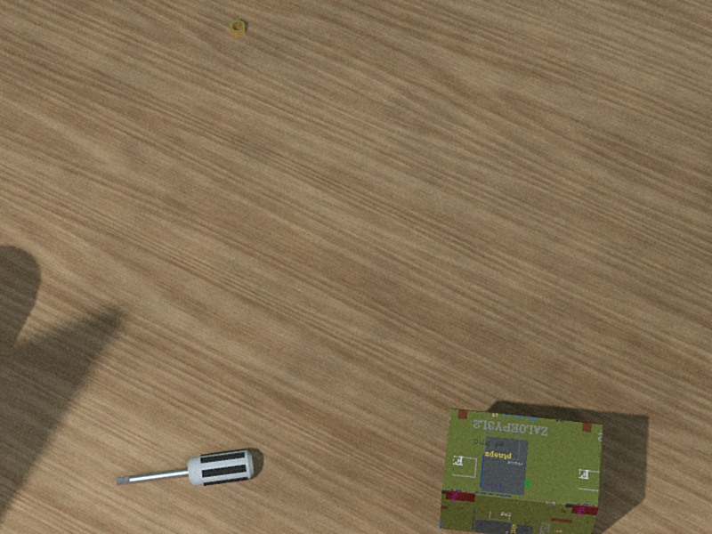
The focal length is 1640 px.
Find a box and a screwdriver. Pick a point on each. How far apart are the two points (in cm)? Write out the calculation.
Box: at (520, 474), depth ≈ 113.6 cm
Screwdriver: at (204, 470), depth ≈ 120.3 cm
Difference across the image ≈ 22.5 cm
Depth difference = 120.3 - 113.6 = 6.7 cm
Straight-line distance = sqrt(difference across the image^2 + depth difference^2) = sqrt(22.5^2 + 6.7^2) = 23.5 cm
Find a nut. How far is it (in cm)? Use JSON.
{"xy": [235, 25], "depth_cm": 142.2}
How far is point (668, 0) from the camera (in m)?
1.427
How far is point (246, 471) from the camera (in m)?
1.204
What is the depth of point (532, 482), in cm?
113.3
